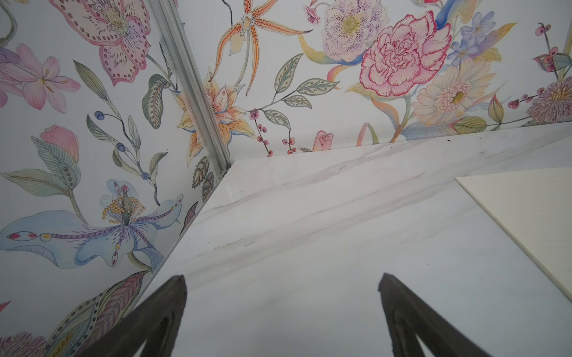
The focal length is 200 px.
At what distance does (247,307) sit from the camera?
21.3cm

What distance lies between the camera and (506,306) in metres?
0.171

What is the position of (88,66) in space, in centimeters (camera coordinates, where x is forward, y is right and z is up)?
(27.2, -26.5, 13.7)

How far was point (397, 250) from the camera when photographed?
0.760 ft

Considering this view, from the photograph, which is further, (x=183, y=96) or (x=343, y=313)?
(x=183, y=96)

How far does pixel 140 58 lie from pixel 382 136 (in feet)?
1.663

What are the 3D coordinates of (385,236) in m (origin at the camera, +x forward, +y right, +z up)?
(0.251, 0.127, -0.073)

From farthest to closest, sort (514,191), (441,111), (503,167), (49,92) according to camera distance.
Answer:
(441,111), (503,167), (514,191), (49,92)

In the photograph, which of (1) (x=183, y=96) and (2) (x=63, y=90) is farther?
(1) (x=183, y=96)

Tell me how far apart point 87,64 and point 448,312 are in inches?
19.35

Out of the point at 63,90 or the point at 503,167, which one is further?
the point at 503,167

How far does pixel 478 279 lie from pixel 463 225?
7.1 cm

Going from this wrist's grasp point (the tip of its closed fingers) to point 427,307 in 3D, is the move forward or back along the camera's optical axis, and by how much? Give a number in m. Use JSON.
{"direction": "back", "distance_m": 0.023}

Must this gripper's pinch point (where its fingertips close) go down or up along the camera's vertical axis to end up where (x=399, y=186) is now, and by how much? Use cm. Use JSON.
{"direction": "up", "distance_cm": 3.2}

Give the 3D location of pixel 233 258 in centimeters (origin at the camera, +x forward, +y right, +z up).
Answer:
(27.1, -6.8, -10.6)

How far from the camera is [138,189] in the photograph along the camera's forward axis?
329mm

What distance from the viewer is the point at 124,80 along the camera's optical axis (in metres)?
0.319

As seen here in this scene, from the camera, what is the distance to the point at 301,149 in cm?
51.2

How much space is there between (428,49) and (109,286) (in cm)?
64.0

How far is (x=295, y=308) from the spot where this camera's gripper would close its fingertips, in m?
0.133

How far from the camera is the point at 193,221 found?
35.4 centimetres

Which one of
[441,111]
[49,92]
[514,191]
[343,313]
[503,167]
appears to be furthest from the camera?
[441,111]

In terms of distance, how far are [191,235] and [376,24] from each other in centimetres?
48.0

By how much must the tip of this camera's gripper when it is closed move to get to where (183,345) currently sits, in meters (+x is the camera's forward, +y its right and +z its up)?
(0.101, -0.098, -0.107)

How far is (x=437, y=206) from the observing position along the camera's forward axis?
273mm

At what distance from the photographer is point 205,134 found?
1.624 ft

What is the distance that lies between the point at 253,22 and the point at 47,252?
0.452 m
